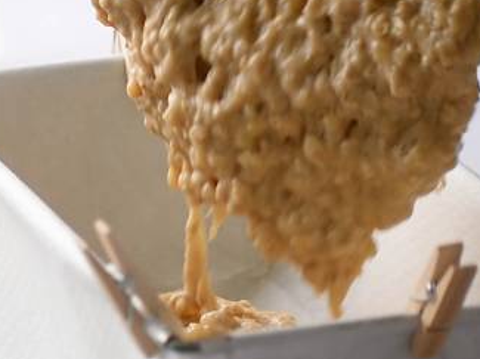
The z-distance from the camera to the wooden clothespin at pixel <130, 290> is 82.6 centimeters.
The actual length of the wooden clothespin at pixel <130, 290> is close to 4.1 centimeters.
